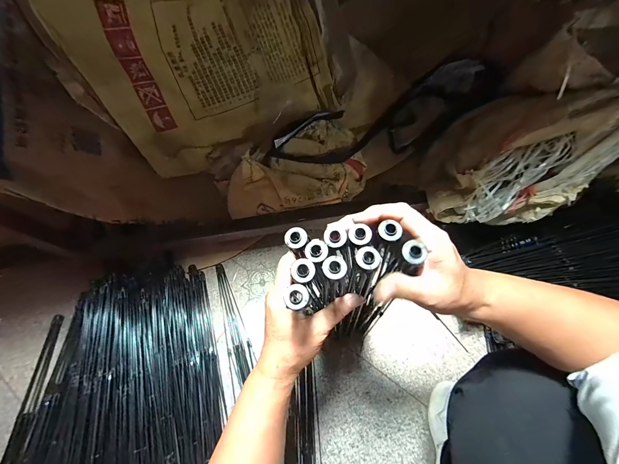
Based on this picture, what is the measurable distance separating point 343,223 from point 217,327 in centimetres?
61.5

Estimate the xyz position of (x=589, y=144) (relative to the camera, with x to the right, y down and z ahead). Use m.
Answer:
(0.499, -0.156, 0.480)

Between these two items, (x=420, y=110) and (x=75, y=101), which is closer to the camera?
(x=75, y=101)

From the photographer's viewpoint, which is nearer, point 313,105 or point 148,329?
point 148,329

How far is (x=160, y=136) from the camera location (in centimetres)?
65.4

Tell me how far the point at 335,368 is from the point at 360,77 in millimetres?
762

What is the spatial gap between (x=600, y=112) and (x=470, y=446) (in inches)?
21.44

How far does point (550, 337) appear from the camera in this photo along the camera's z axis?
25.0 cm

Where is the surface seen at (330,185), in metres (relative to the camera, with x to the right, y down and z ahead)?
(0.051, -0.117, 0.675)

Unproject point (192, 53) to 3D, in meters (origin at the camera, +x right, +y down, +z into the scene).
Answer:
(-0.298, -0.455, 0.686)

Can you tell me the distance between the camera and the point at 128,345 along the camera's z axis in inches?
24.93

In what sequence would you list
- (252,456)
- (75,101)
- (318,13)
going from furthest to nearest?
1. (318,13)
2. (75,101)
3. (252,456)

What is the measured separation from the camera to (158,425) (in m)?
0.58

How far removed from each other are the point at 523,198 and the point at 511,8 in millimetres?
414

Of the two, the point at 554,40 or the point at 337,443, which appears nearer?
the point at 554,40

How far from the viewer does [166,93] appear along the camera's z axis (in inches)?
25.98

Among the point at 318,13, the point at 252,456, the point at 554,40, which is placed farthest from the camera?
the point at 318,13

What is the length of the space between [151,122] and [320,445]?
33.31 inches

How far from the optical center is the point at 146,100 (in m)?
0.63

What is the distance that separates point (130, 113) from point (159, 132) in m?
0.07

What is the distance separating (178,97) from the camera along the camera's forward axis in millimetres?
681

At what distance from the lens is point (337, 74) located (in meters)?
0.74

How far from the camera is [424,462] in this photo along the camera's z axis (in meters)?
0.59
